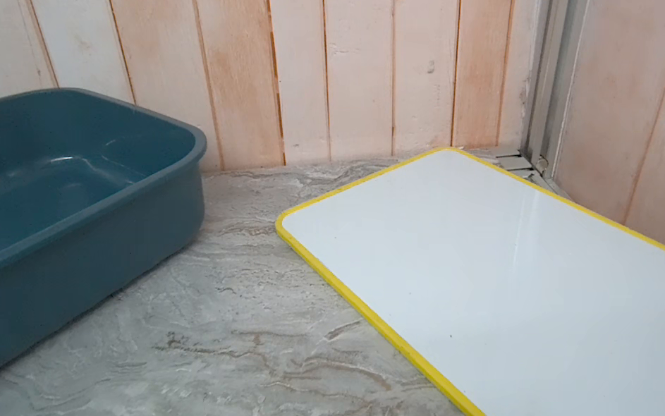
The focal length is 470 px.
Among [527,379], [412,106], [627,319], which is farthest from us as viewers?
[412,106]

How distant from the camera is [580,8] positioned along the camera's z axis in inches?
17.06

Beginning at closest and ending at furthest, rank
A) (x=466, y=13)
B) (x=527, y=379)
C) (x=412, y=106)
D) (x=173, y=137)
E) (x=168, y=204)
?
(x=527, y=379), (x=168, y=204), (x=173, y=137), (x=466, y=13), (x=412, y=106)

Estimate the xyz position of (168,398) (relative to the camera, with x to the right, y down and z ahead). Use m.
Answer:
(-0.089, 0.099, 0.273)

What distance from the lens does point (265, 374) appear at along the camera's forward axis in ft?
0.921

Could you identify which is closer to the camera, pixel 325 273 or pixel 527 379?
pixel 527 379

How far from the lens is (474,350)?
0.913 feet

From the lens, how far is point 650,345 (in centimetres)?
26.8

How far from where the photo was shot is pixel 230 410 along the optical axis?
26.4cm

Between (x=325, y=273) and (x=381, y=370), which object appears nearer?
(x=381, y=370)

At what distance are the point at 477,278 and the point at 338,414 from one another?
5.48 inches

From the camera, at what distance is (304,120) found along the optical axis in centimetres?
50.5

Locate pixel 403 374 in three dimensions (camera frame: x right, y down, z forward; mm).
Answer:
(42, 90, 271)

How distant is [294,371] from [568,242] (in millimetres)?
233

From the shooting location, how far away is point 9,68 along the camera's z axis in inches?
18.57

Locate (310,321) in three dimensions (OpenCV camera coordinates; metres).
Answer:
(-0.013, 0.069, 0.313)

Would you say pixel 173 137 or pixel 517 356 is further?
pixel 173 137

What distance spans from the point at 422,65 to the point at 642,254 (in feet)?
0.867

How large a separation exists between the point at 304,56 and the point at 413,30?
0.111 metres

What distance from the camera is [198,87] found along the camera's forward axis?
489mm

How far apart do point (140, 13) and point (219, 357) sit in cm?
31.7

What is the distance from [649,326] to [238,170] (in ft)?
1.320

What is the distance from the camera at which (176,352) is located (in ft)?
0.986
